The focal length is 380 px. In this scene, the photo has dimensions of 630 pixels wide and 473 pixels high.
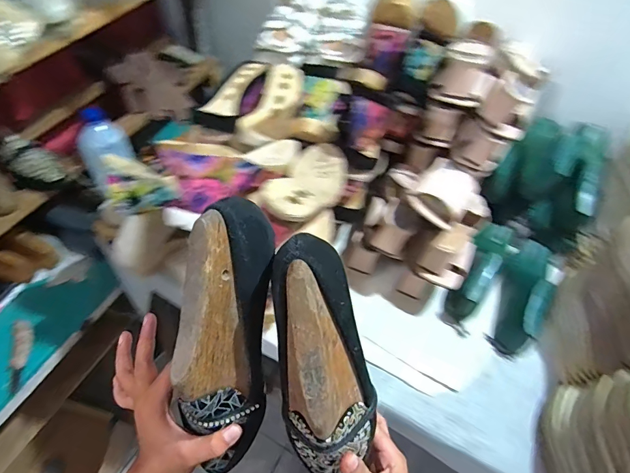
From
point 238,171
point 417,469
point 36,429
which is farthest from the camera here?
point 417,469

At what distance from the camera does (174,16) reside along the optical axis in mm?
1071

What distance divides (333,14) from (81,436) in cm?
139.7

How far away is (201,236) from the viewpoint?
0.257 meters

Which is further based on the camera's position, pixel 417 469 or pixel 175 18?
pixel 417 469

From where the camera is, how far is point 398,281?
29.63 inches

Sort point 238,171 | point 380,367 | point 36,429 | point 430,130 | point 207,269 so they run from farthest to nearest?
1. point 36,429
2. point 430,130
3. point 380,367
4. point 238,171
5. point 207,269

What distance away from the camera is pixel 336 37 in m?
0.794

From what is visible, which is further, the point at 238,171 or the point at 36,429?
the point at 36,429

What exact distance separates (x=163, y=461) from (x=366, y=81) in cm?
70.6

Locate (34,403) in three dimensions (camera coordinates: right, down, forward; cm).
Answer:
(-76.3, 45.5, 97.7)

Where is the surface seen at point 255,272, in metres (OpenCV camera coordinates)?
(-0.047, 0.028, 0.295)

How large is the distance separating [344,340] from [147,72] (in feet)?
3.050

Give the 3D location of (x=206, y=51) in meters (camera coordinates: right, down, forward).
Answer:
(-0.318, -0.533, 1.136)

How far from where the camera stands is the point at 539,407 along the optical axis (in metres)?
0.637

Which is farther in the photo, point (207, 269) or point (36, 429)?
point (36, 429)

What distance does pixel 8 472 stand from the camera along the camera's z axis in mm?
1031

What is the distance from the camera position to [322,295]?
0.928 ft

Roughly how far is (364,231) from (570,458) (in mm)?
462

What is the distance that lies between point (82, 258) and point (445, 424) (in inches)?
33.09

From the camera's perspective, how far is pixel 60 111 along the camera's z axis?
2.908ft

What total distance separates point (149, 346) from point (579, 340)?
688 millimetres

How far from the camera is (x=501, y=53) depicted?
75.6cm
